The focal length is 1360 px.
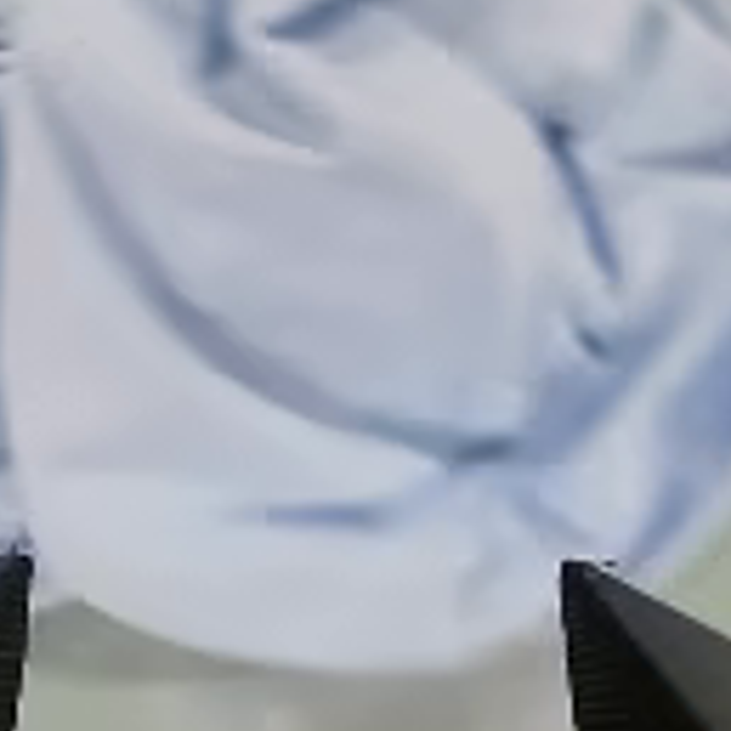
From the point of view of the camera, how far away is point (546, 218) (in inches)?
13.47

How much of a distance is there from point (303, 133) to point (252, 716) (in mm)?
145

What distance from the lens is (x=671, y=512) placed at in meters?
0.334

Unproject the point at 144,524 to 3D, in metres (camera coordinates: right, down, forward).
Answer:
(-0.048, 0.035, 0.294)

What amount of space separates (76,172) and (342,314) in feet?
0.239

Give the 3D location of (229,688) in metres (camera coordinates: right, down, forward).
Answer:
(-0.033, 0.079, 0.330)

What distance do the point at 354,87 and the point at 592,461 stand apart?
0.111m

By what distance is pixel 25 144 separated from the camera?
31.7 cm

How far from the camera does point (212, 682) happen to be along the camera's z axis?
330 mm

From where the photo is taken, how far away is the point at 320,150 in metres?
0.343

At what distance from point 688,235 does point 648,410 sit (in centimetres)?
4.5

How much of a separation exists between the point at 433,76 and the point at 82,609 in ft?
0.523

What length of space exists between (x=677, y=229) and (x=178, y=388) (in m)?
0.130

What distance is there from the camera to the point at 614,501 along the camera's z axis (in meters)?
0.334

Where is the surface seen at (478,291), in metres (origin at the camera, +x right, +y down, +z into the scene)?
(0.028, -0.018, 0.340)

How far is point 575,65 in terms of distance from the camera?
1.137 ft

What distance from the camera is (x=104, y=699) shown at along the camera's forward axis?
0.329 metres

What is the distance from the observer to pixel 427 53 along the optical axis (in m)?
0.346
